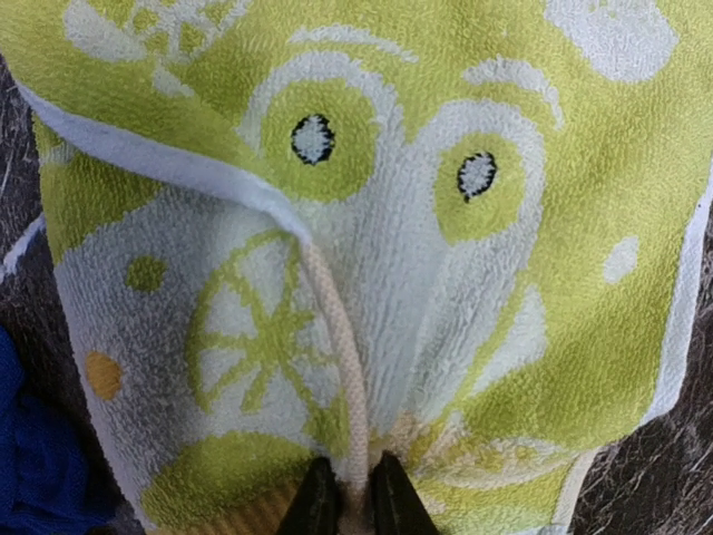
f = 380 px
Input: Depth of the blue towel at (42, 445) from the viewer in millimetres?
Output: roughly 90mm
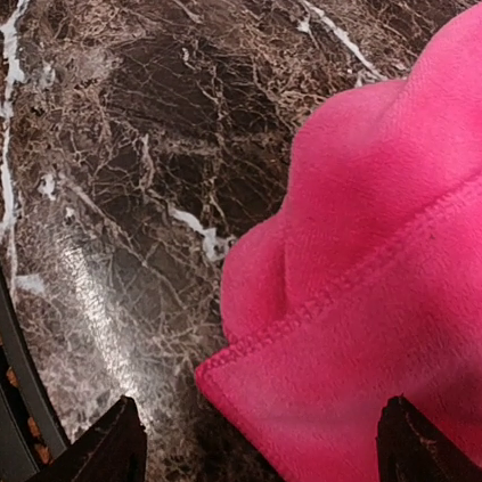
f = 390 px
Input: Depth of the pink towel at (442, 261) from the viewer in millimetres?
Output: roughly 98mm
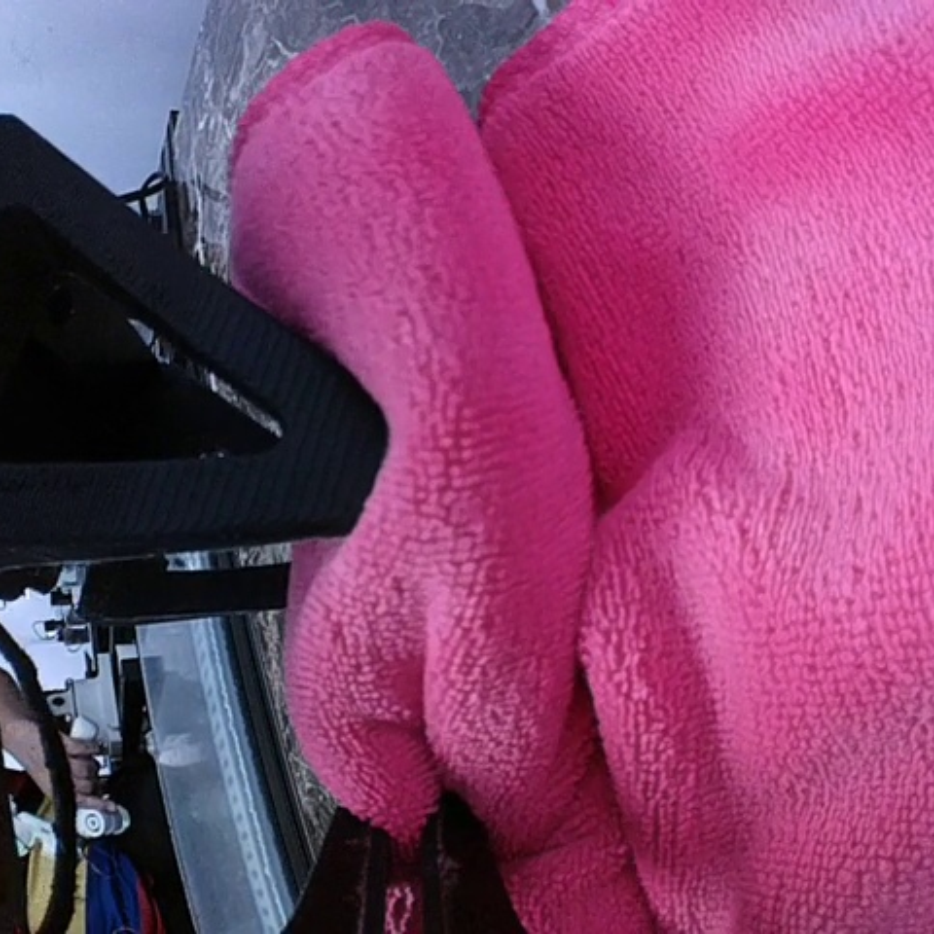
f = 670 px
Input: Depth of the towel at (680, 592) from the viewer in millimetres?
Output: roughly 74mm
